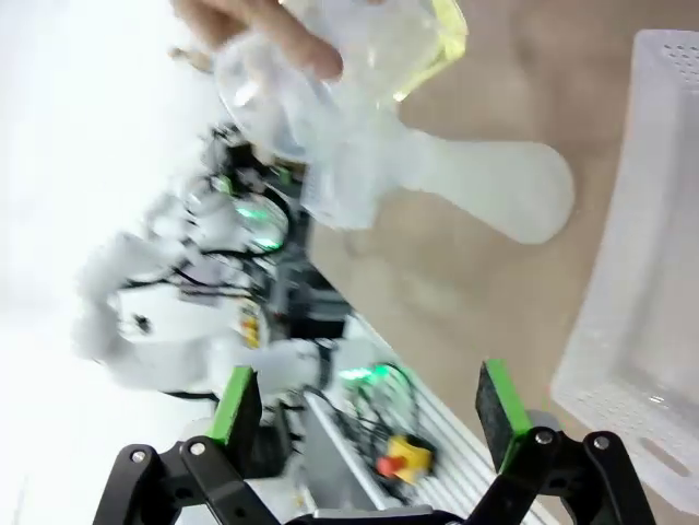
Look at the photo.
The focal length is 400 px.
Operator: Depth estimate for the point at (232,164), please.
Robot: About 68.3 centimetres.
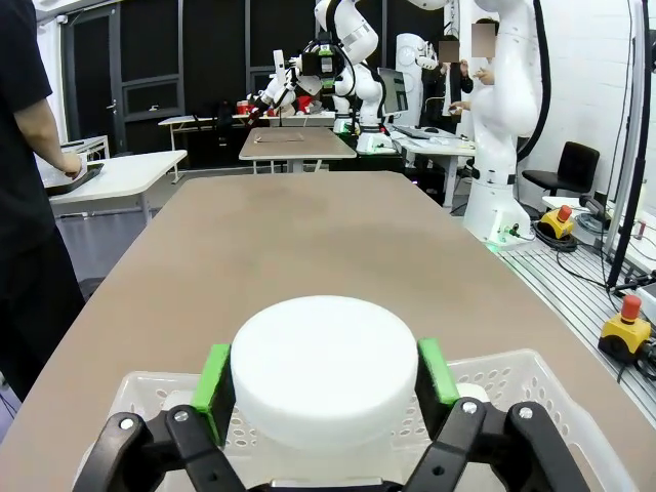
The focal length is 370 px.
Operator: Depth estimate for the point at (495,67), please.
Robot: About 73.4 centimetres.
